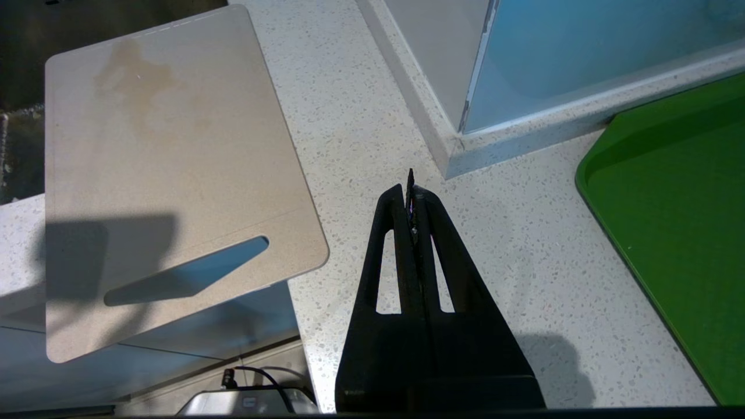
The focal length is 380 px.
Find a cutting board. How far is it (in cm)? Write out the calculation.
Location: (184, 226)
Opposite edges: (47, 213), (287, 131)
Apparent size = sqrt((287 - 47)^2 + (213 - 131)^2) = 254 px
Actual size: about 24.6 cm
Depth = focal length * actual size / apparent size = 380 * 24.6 / 254 = 36.8 cm
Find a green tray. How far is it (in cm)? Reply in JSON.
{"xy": [660, 172], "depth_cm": 36.3}
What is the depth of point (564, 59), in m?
0.307
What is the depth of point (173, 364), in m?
0.833
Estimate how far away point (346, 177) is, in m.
0.373
